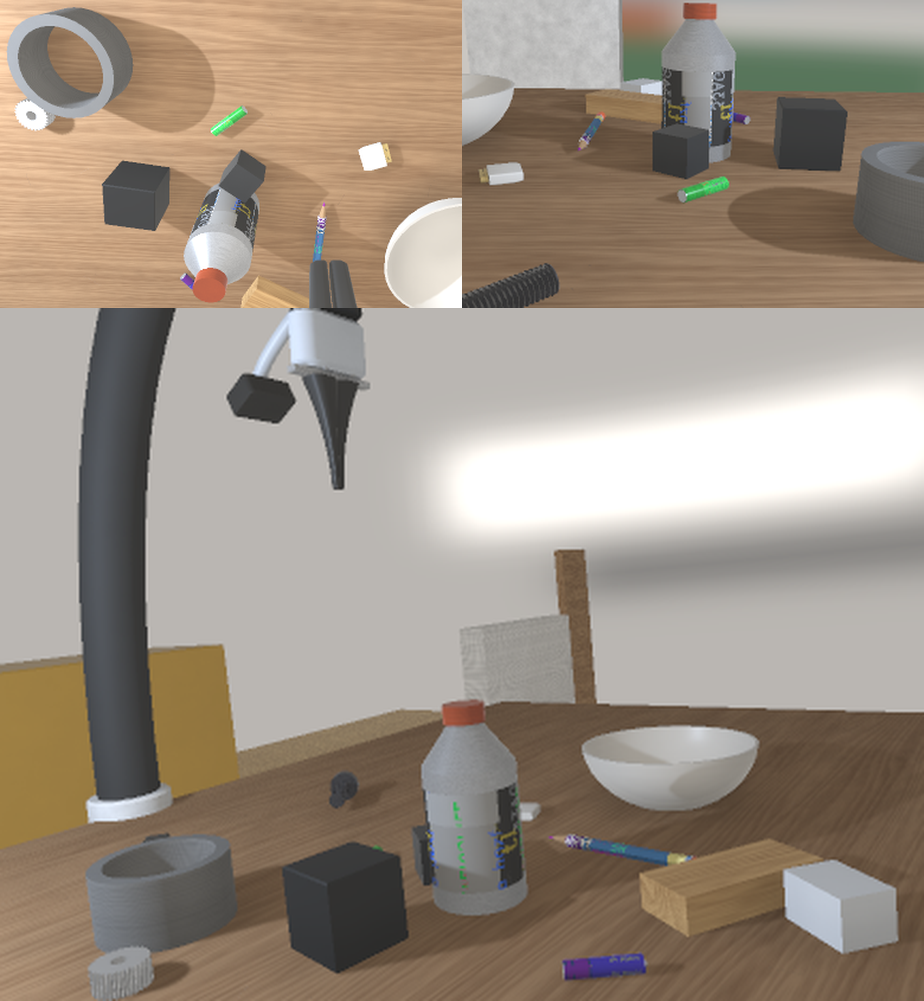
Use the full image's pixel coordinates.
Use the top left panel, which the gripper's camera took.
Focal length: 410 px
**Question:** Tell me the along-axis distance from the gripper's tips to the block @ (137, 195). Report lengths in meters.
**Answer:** approximately 0.263 meters

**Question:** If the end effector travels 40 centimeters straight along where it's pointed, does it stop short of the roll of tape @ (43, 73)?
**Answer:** no

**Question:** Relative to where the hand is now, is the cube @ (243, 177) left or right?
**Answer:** left

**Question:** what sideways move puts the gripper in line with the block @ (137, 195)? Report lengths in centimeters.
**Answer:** 17.2 centimeters left

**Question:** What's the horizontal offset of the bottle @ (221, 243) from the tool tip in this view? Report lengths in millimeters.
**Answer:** 78 millimeters left

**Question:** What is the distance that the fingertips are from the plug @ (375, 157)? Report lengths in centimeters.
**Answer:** approximately 34.4 centimeters

